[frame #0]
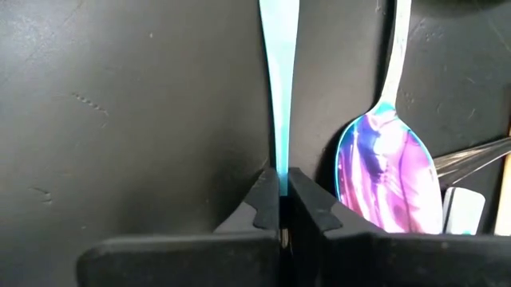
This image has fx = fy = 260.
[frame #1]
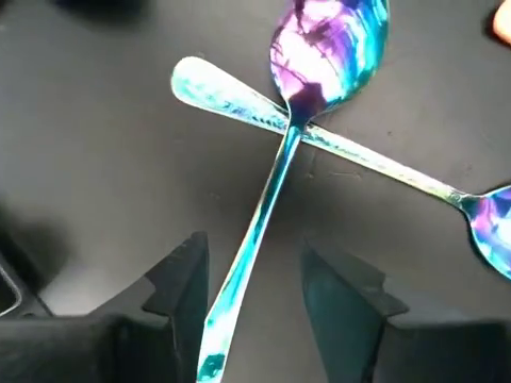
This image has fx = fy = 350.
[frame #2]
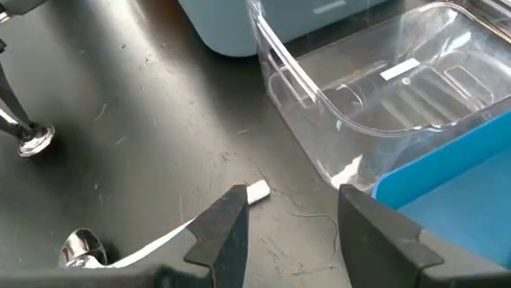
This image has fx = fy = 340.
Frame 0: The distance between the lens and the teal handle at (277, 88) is 105 mm.
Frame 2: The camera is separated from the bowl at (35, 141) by 302 mm.
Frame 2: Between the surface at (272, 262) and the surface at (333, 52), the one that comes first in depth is the surface at (272, 262).
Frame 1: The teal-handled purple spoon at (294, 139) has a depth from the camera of 158 mm.
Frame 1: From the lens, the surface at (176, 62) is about 158 mm away.
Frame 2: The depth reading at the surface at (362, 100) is 300 mm.
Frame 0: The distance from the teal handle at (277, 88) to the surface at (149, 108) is 52 mm.
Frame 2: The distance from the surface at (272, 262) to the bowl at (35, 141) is 234 mm.
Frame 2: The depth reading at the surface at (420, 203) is 245 mm.
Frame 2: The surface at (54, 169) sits 292 mm from the camera.
